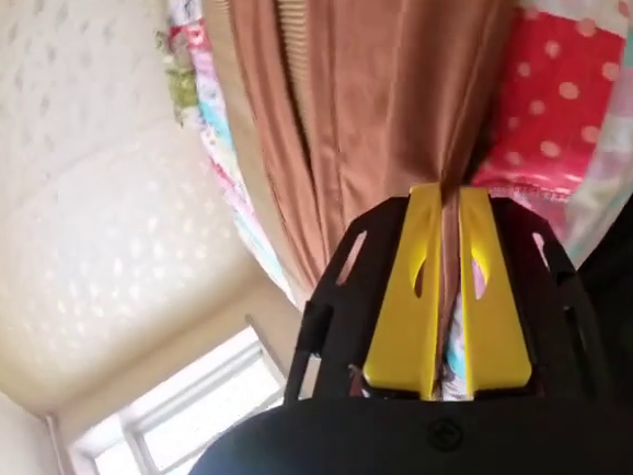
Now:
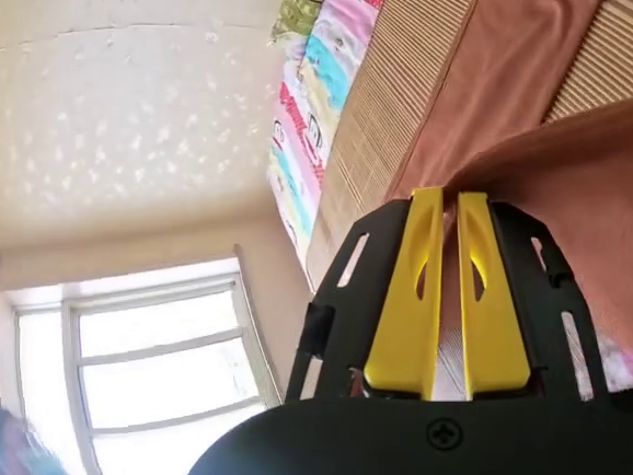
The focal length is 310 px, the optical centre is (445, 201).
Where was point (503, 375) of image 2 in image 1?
on the gripper
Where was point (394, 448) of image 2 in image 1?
on the gripper
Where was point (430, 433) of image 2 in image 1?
on the gripper
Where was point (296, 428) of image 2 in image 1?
on the gripper
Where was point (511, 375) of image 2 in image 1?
on the gripper
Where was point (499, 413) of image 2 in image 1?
on the gripper
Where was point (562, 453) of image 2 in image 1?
on the gripper
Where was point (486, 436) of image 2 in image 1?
on the gripper
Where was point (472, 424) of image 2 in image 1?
on the gripper
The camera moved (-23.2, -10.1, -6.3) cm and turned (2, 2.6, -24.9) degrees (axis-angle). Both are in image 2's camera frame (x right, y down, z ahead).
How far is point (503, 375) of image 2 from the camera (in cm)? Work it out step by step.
Same point in image 1: it moves with the camera, so can't triangulate
Depth ≈ 6.1 cm
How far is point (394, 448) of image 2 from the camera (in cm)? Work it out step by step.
Same point in image 1: it moves with the camera, so can't triangulate
Depth ≈ 4.2 cm
